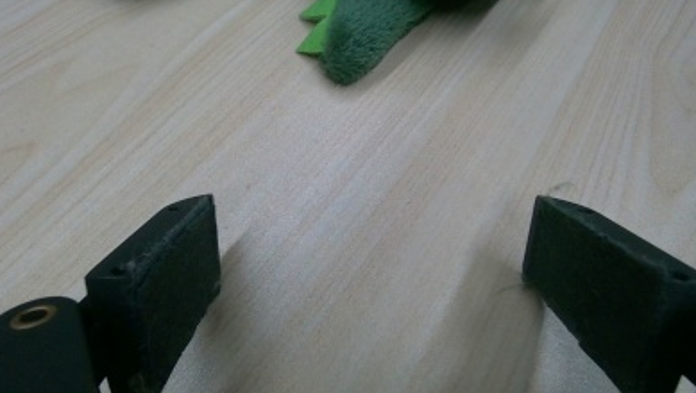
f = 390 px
Given 10 inches, is the garment at (365, 33) nearer the camera than that? True or false? Answer: true
The point at (523, 290): more than 8 inches from the lens or not? True or false? Answer: false
what is distance of the point at (31, 125) to the camera
A rough figure will do. Answer: Estimated at 5 inches.
what depth is the point at (381, 159) at
A rough figure will do. Answer: Roughly 5 inches from the viewpoint.
So how far is the point at (381, 159) from the garment at (365, 33)? A rough figure will do. Answer: Looks like 2 inches.
